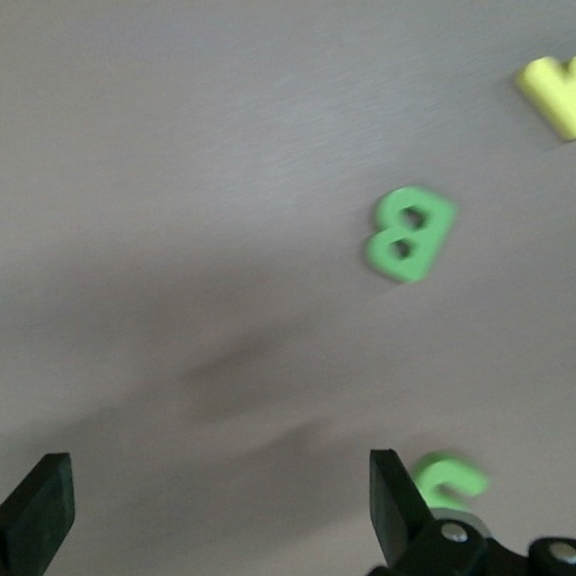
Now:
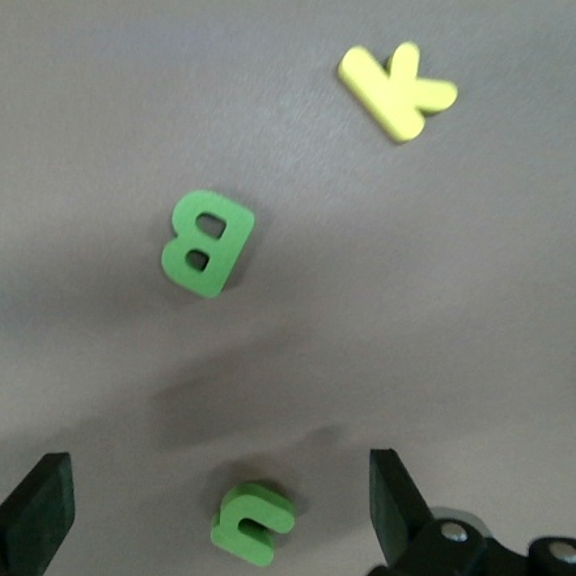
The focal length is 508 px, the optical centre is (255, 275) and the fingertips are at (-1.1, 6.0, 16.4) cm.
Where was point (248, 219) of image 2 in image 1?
[450, 211]
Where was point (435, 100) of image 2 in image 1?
out of view
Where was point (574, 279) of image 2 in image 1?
out of view
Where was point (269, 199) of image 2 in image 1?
[459, 194]
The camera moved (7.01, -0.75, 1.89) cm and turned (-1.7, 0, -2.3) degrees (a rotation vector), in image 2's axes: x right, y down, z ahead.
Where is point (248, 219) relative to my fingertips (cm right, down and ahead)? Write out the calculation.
Same point in image 1: (450, 211)
Lens distortion: small
Corrected for the turn = (450, 211) rotated by (1.7, 0, 2.3) degrees = (453, 204)
Shift in x = 453 - 248 = 205 px
Pixels from centre = 453 - 255 = 198 px
Depth = (focal length * move right - pixels from centre * move ahead) / shift = (508 * 7.01 - 198 * 1.89) / 205 = (3561.08 - 374.22) / 205 = 3186.86 / 205 = 15.5 cm
Right of the camera = (x - centre x) * depth / focal length = (248 - 255) * 15.5 / 508 = -0.2 cm
Down from the camera = (y - centre y) * depth / focal length = (219 - 275) * 15.5 / 508 = -1.7 cm
From the fingertips = (right, down, depth) - fingertips = (-0.2, -1.7, 15.5) - (-1.1, 6.0, 16.4) = (0.9, -7.7, -0.9) cm
Between the fingers? no
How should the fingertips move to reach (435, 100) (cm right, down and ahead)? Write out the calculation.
Same point in image 1: out of view, so can't triangulate
Estimated depth ≈ 15.5 cm
Right of the camera = (x - centre x) * depth / focal length = (435 - 255) * 15.5 / 508 = 5.5 cm
Down from the camera = (y - centre y) * depth / focal length = (100 - 275) * 15.5 / 508 = -5.3 cm
From the fingertips = (right, down, depth) - fingertips = (5.5, -5.3, 15.5) - (-1.1, 6.0, 16.4) = (6.6, -11.3, -0.9) cm
Between the fingers? no
